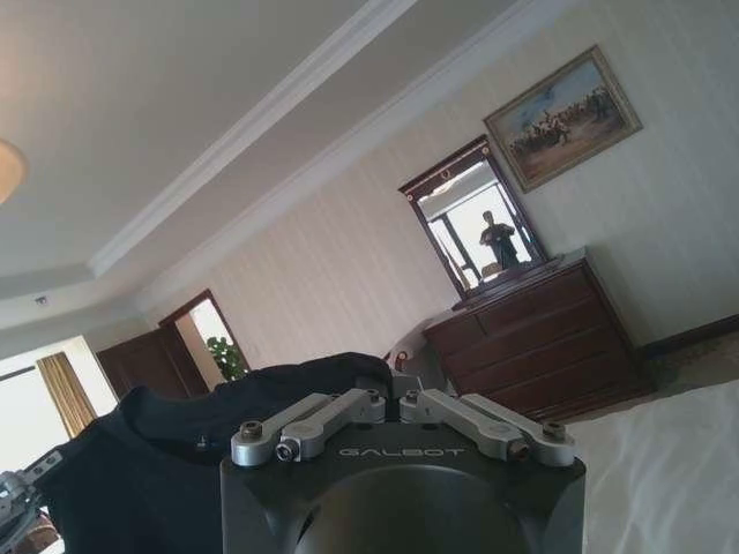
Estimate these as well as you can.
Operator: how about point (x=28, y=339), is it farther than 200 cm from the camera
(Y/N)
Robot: Y
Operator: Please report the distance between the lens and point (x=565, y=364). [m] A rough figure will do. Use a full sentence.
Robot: The camera is separated from point (x=565, y=364) by 2.77 m.
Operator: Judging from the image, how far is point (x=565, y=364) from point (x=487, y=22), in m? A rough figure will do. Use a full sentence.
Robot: Measured in 3D, the distance from point (x=565, y=364) to point (x=487, y=22) is 2.24 m.
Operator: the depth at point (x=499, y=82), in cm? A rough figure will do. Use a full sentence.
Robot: From the viewpoint of this photo, point (x=499, y=82) is 303 cm away.
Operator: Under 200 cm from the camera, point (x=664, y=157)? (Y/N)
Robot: N
